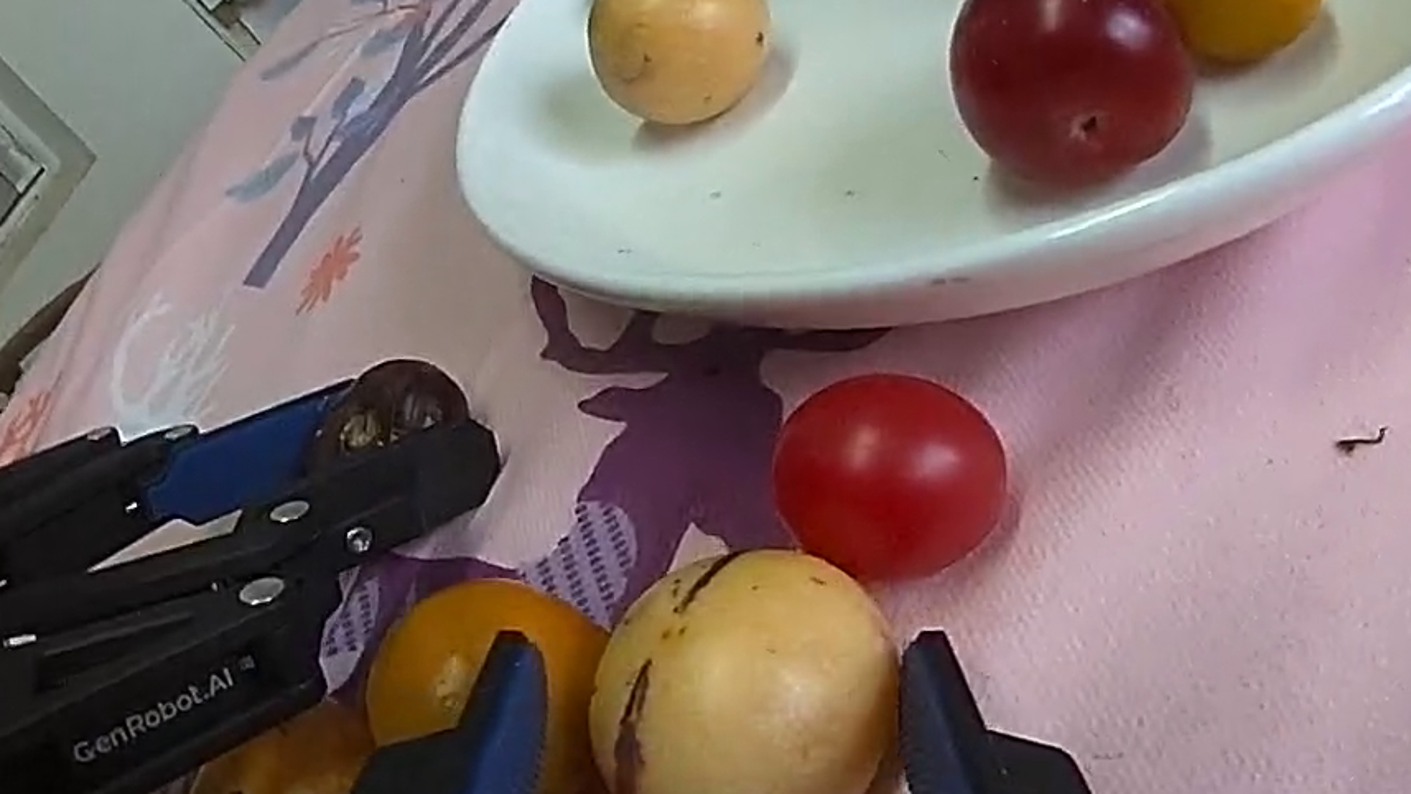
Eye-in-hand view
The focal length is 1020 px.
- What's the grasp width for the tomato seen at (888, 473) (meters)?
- 0.031 m
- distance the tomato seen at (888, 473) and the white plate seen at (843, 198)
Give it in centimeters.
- 7.7 cm
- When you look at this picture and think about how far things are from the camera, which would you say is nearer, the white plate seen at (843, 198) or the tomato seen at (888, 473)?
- The tomato
